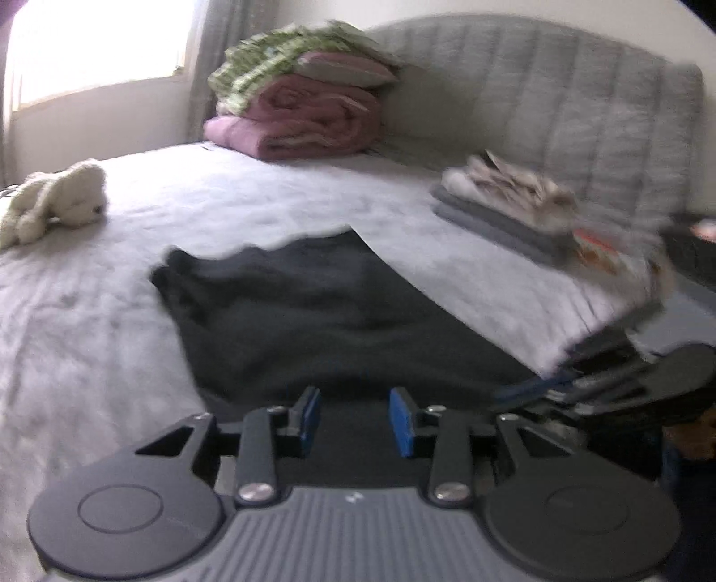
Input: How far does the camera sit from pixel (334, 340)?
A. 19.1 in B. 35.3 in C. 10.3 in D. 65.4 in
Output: C
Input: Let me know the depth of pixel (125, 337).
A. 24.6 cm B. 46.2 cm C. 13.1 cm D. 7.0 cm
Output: A
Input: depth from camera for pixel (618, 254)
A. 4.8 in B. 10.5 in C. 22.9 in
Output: C
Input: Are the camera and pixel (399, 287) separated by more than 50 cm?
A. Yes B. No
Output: B
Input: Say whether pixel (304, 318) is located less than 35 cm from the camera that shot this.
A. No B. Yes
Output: B
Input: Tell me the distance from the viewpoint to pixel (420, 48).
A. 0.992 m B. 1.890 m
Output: A
